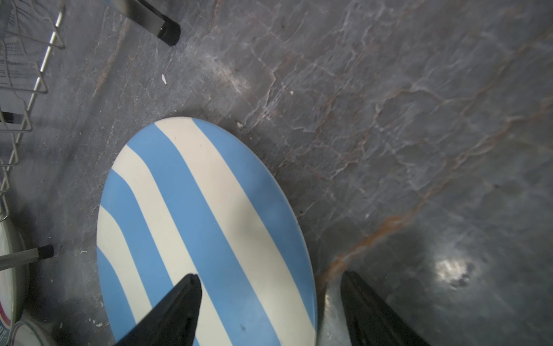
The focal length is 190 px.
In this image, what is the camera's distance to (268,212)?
10.7 centimetres

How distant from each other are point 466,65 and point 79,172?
325mm

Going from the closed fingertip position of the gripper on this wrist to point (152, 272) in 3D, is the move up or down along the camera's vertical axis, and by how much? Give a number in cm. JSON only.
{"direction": "down", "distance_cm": 2.4}

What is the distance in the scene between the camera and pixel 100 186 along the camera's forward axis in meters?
0.196

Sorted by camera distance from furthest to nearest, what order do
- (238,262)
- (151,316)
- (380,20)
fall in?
(238,262)
(380,20)
(151,316)

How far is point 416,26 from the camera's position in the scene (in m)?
0.083

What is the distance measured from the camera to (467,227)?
77 millimetres

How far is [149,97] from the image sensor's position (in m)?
0.160

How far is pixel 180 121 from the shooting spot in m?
0.131

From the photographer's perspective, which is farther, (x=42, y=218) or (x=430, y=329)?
(x=42, y=218)

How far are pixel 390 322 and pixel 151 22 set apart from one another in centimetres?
19.3

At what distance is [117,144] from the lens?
0.595ft

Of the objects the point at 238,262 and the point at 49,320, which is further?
the point at 49,320

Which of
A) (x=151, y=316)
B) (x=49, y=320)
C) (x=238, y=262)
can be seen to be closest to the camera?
(x=151, y=316)

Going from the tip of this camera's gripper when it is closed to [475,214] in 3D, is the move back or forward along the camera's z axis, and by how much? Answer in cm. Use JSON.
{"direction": "back", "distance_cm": 1.9}

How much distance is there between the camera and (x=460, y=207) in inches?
3.05

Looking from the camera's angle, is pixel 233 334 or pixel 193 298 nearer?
pixel 193 298

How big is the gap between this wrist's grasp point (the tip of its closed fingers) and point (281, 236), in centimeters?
2.2

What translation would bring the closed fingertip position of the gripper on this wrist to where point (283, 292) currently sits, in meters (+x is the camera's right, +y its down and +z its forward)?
(0.008, 0.011, 0.010)

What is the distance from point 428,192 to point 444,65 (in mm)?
49

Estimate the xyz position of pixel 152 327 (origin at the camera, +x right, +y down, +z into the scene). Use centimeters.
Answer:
(-3.8, 4.7, 6.2)

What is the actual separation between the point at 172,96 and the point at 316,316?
6.50 inches

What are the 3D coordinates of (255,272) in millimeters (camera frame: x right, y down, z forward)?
(-9, 55, 112)

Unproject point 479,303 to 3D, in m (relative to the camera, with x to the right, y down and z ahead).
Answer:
(0.082, 0.048, 0.076)

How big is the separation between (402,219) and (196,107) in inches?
5.45

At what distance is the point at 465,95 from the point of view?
3.01 inches

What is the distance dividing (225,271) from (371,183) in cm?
9.9
